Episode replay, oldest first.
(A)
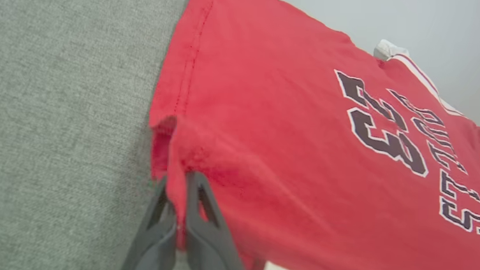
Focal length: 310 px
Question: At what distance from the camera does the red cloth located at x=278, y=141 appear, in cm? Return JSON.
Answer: {"value_cm": 19.3}

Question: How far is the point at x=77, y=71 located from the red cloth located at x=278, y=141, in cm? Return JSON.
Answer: {"value_cm": 11.9}

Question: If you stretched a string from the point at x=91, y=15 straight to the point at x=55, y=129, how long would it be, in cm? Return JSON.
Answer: {"value_cm": 8.2}

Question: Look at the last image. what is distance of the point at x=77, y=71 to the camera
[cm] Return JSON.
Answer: {"value_cm": 14.1}

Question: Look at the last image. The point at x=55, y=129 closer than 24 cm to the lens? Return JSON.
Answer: {"value": true}

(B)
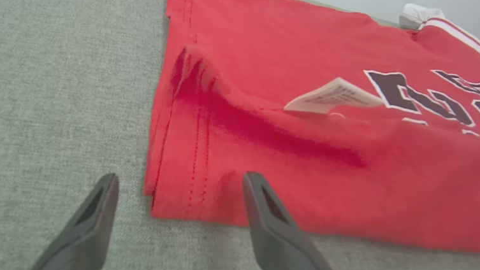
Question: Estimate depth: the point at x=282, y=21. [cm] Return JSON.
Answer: {"value_cm": 27.4}

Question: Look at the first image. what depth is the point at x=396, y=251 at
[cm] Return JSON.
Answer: {"value_cm": 19.8}

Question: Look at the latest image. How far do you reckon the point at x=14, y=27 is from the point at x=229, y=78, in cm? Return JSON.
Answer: {"value_cm": 12.6}

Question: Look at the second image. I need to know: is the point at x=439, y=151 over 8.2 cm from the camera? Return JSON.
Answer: {"value": true}

